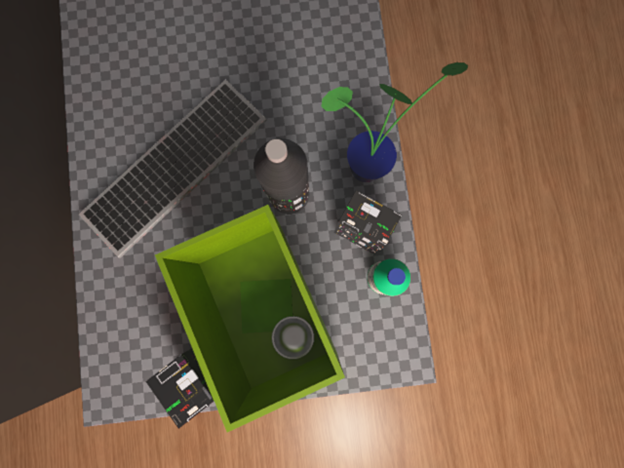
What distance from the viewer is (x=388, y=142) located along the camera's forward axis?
2.709 ft

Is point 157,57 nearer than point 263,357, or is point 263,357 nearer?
point 263,357

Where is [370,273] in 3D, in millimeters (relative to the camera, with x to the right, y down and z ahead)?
(117, 80, 840)

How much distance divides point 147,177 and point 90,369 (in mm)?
417

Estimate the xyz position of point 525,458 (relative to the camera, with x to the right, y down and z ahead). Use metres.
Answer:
(0.824, 0.870, 1.611)

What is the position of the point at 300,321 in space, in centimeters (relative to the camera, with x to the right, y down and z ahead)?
(-2.3, 17.9, 85.3)

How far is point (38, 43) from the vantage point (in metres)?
1.349

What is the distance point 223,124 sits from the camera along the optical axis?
907 mm

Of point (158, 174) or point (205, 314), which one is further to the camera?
point (158, 174)

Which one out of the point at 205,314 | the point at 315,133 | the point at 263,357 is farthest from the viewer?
the point at 315,133

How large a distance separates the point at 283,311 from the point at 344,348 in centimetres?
14.9

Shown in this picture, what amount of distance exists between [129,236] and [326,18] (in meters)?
0.655

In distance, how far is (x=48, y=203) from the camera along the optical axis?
1.297m

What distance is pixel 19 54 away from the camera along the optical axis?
124.8 cm

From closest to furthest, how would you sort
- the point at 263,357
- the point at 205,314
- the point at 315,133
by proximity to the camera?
the point at 205,314 → the point at 263,357 → the point at 315,133

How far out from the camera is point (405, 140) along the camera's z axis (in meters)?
1.758

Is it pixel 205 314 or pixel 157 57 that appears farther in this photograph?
pixel 157 57

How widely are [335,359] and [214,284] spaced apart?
346 millimetres

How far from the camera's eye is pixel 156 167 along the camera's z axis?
35.30 inches

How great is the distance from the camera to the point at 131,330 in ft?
2.869

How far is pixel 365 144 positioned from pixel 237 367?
508 millimetres

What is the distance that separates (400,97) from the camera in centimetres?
66.4

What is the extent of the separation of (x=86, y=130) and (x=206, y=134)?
0.272m
